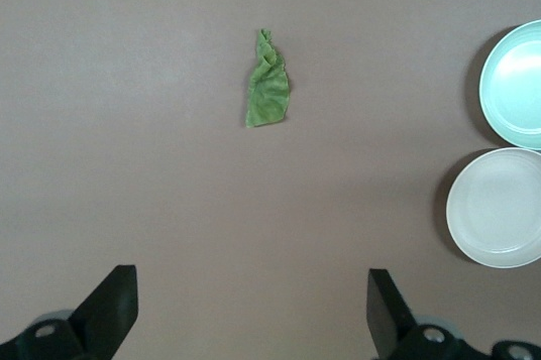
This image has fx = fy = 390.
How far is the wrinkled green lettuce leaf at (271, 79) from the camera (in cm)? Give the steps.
True size ≈ 5.8 cm
Edge pixels: (250, 78), (287, 81)
Size in the image = sqrt((287 - 250)^2 + (81 - 78)^2) = 37 px
Depth = focal length * true size / size in the image = 390 * 5.8 / 37 = 61.1 cm
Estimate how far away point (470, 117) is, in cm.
62.2
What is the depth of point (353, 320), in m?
0.668
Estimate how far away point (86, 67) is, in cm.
61.9
